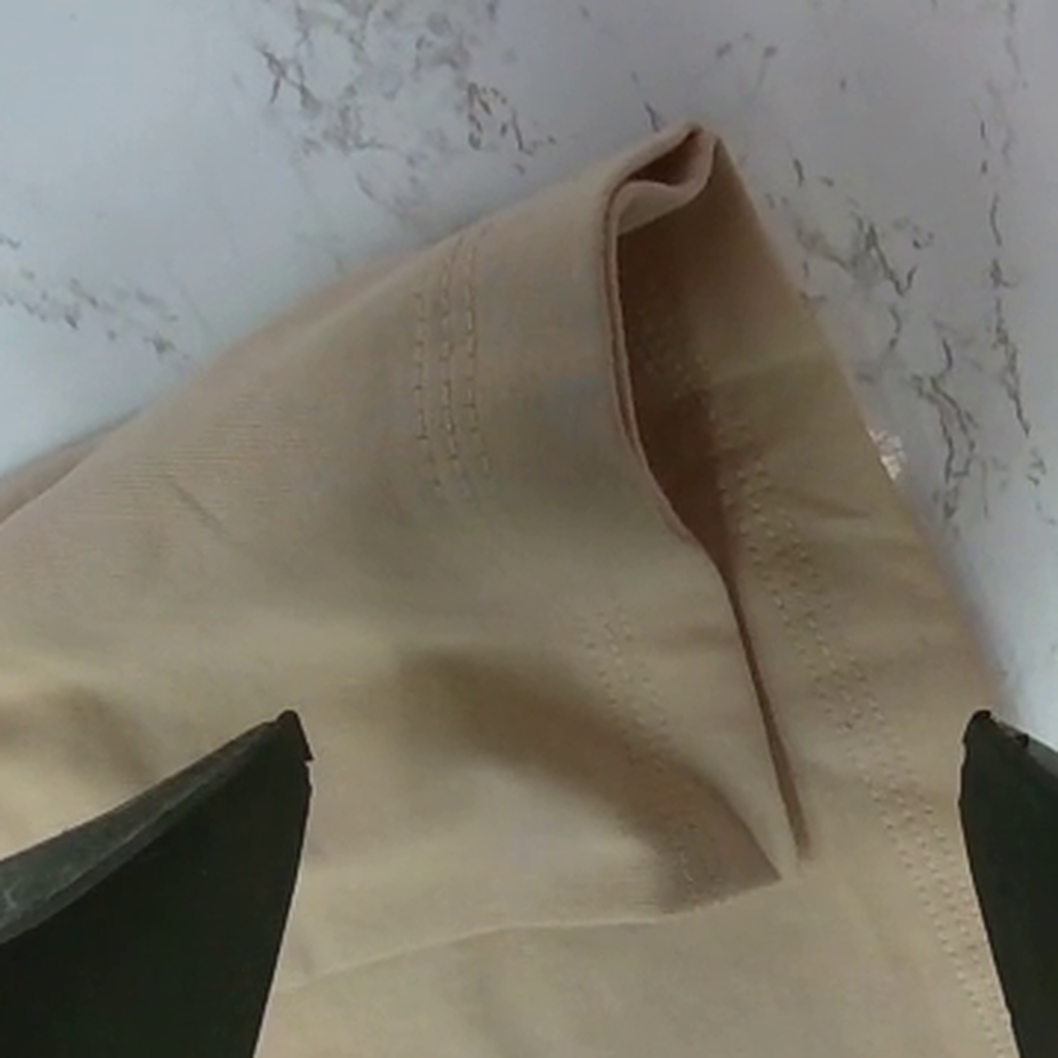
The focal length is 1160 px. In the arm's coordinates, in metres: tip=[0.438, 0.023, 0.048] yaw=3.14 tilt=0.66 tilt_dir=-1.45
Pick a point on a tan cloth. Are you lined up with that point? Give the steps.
Tan cloth: at (640, 1015)
Going straight down, the gripper lands at: (651, 687)
Gap right in the picture ~ -0.002 m
Gap up in the picture ~ -0.060 m
Picture right, in the arm's axes = (cos(yaw), sin(yaw)) = (cos(3.14), sin(3.14)) = (-1.000, 0.002)
Picture up, in the arm's axes = (-sin(yaw), cos(yaw)) = (-0.002, -1.000)
Move = gap right * picture right + gap up * picture up = -0.002 * (-1.000, 0.002) + (-0.060) * (-0.002, -1.000) = (0.002, 0.060) m
Goal = tip + move = (0.438, 0.023) + (0.002, 0.060) = (0.440, 0.083) m
Length of the move = sqrt(0.002**2 + 0.060**2) = 0.060 m
Lined up (within 0.02 m)? 0.060 >= 0.02, so no
